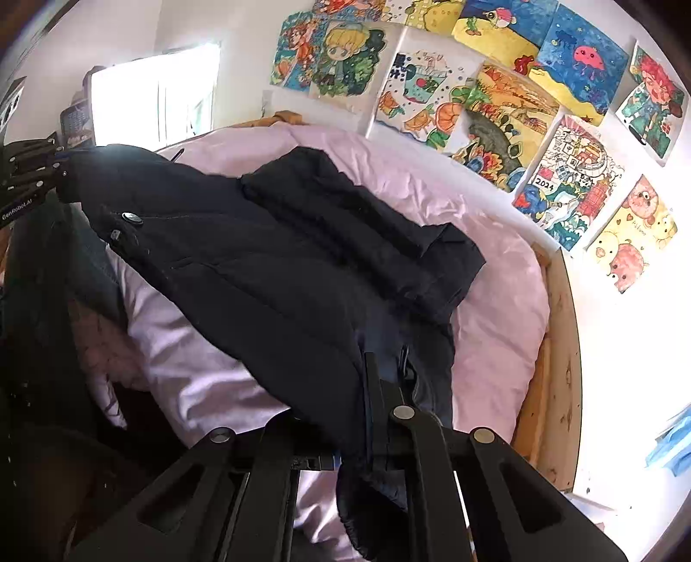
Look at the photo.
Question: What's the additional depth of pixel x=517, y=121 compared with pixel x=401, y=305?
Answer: 16.8 cm

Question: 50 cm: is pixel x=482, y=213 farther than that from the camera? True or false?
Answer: true

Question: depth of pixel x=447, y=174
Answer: 78.9 cm

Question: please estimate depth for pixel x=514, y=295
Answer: 49.5 cm

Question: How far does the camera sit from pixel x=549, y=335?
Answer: 46.7 cm

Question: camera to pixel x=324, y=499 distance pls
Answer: 22.1 cm

